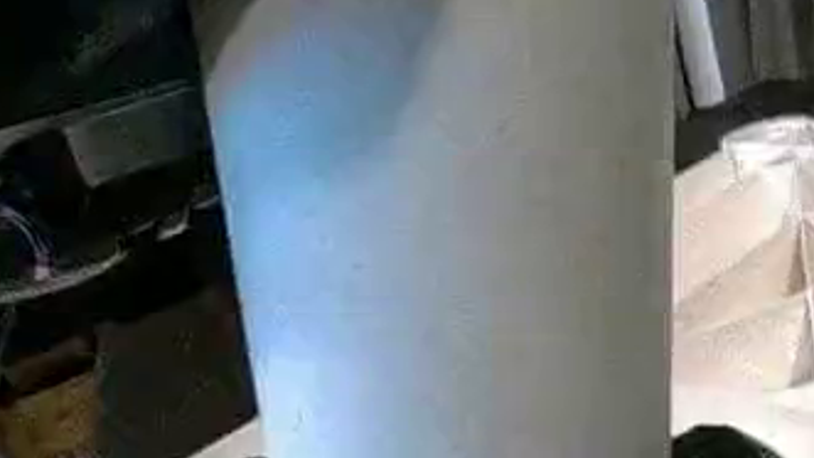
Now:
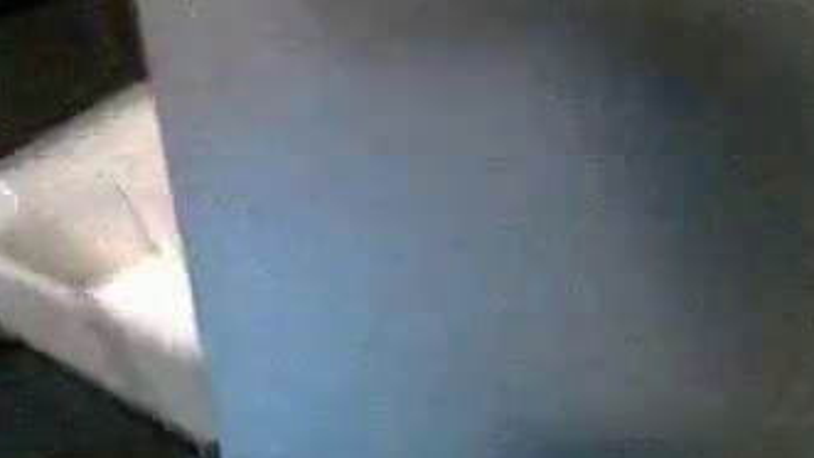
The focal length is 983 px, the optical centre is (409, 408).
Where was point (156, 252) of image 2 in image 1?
out of view
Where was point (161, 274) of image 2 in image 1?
out of view
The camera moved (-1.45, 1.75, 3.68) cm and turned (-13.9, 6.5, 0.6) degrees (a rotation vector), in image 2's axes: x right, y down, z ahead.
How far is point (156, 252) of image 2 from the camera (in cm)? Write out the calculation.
In image 1: out of view, so can't triangulate
Estimated depth ≈ 27.0 cm
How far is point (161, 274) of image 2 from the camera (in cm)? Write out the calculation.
In image 1: out of view, so can't triangulate
Estimated depth ≈ 25.7 cm
